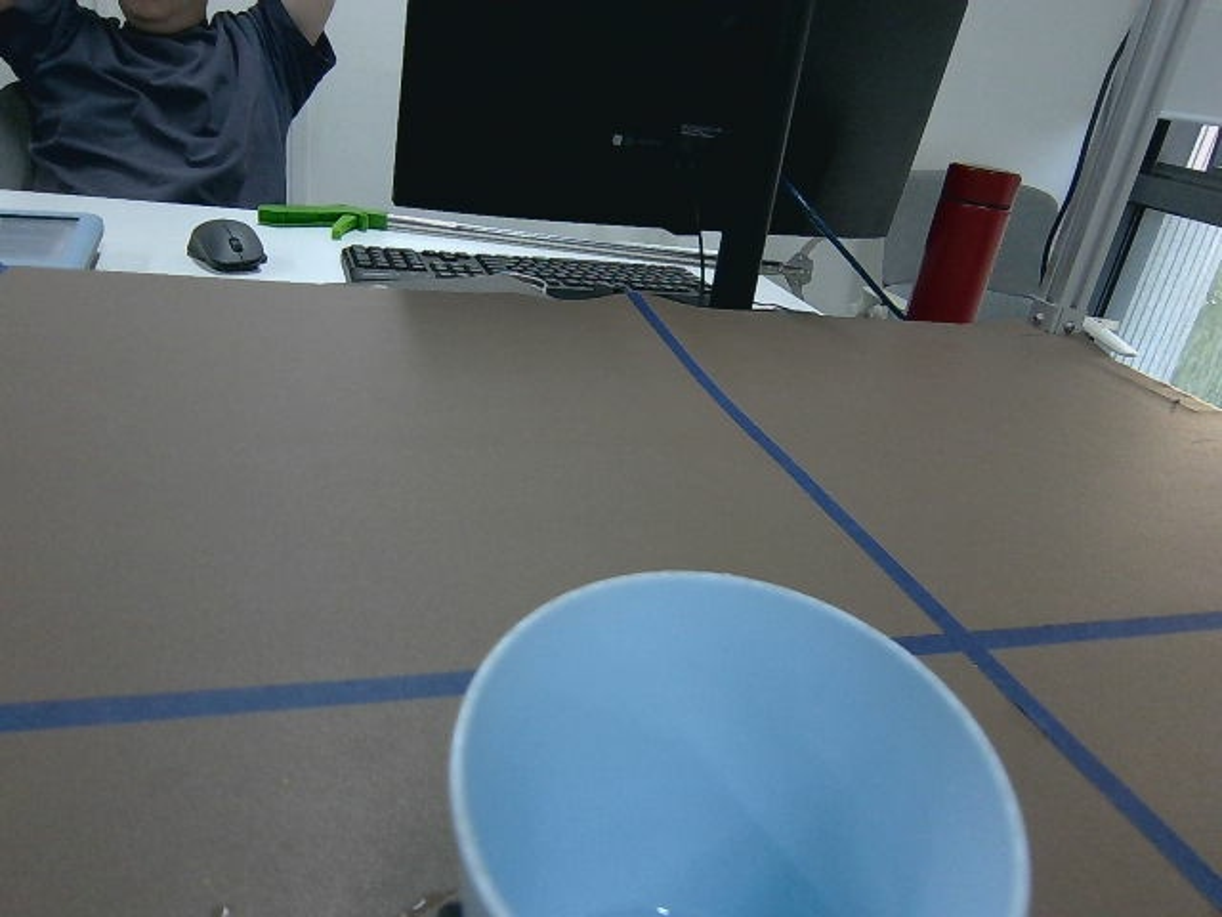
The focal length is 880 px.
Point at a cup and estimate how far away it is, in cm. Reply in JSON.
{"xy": [736, 747], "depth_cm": 17.6}
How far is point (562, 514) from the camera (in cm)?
35.1
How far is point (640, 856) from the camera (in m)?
0.181
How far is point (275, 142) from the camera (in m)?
1.458
